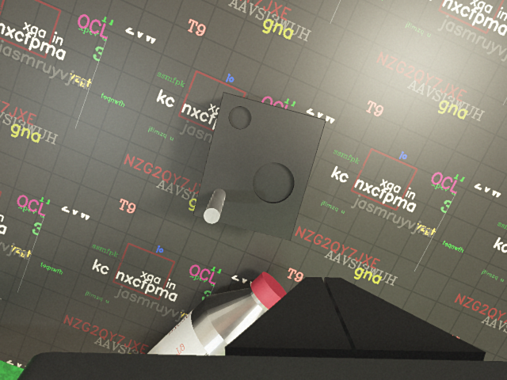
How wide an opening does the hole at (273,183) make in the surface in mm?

~27 mm

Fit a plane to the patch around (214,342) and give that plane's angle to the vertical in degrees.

~69 degrees

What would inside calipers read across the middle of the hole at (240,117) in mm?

~15 mm

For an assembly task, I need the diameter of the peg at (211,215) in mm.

~8 mm

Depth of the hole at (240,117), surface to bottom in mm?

~5 mm

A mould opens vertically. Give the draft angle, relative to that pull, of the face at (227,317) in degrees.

~44 degrees

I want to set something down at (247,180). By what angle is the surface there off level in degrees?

~0 degrees

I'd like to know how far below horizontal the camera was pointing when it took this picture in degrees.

~79 degrees

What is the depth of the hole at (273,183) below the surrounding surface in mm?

~4 mm

